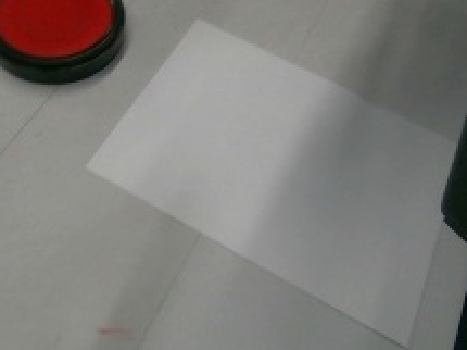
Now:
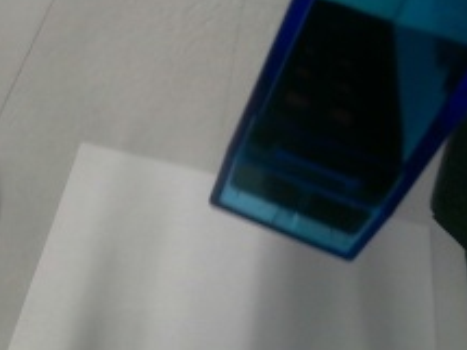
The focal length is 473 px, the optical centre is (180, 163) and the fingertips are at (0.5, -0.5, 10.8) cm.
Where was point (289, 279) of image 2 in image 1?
[336, 126]
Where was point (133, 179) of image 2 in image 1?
[229, 51]
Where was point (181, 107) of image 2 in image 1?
[281, 14]
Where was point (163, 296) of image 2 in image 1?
[230, 129]
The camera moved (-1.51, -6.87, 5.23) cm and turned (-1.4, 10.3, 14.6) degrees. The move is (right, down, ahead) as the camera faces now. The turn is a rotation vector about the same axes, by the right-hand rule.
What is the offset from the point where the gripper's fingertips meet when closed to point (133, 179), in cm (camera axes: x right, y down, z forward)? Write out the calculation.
In image 1: (229, 51)
Lens distortion: small
Without the rotation = (229, 51) rotated by (1.4, -10.3, -14.6) degrees = (113, 40)
Disparity in y = 40 - 179 = -139 px
Pixels from centre = 40 - 163 = -123 px
Depth = (focal length * move down - pixels from centre * move ahead) / disparity = (473 * (-6.87) - (-123) * 5.23) / (-139) = (-3249.51 - (-643.29)) / (-139) = -2606.22 / (-139) = 18.7 cm
Right of the camera = (x - centre x) * depth / focal length = (133 - 180) * 18.7 / 473 = -1.9 cm
Down from the camera = (y - centre y) * depth / focal length = (179 - 163) * 18.7 / 473 = 0.6 cm
From the fingertips = (right, down, depth) - fingertips = (-1.9, 0.6, 18.7) - (0.5, -0.5, 10.8) = (-2.4, 1.1, 7.9) cm
Between the fingers? no
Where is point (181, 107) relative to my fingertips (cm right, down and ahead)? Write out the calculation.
In image 1: (281, 14)
Lens distortion: small
Without the rotation = (281, 14) rotated by (1.4, -10.3, -14.6) degrees = (154, -6)
Disparity in y = -6 - 107 = -113 px
Pixels from centre = -6 - 163 = -169 px
Depth = (focal length * move down - pixels from centre * move ahead) / disparity = (473 * (-6.87) - (-169) * 5.23) / (-113) = (-3249.51 - (-883.87)) / (-113) = -2365.64 / (-113) = 20.9 cm
Right of the camera = (x - centre x) * depth / focal length = (181 - 180) * 20.9 / 473 = 0.0 cm
Down from the camera = (y - centre y) * depth / focal length = (107 - 163) * 20.9 / 473 = -2.5 cm
From the fingertips = (right, down, depth) - fingertips = (0.0, -2.5, 20.9) - (0.5, -0.5, 10.8) = (-0.5, -2.0, 10.1) cm
Between the fingers? no
